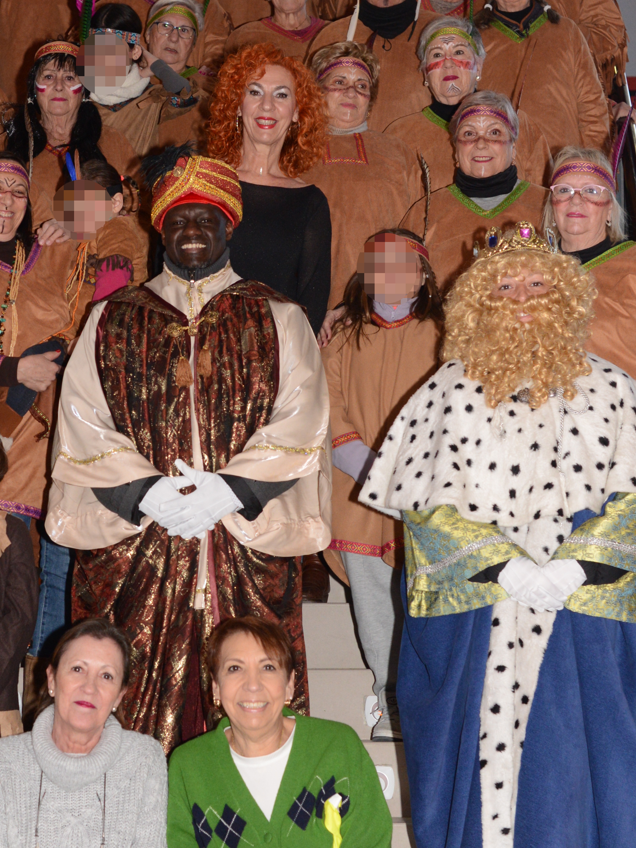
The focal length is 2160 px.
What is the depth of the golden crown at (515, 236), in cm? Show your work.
Edges: (485, 242), (548, 239)
Real span ≈ 13.6 cm
Apparent span = √((548 - 485)² + (242 - 239)²) = 63 px
Distance from the camera = focal length × real span / apparent span = 2160 × 13.6 / 63 = 466.3 cm
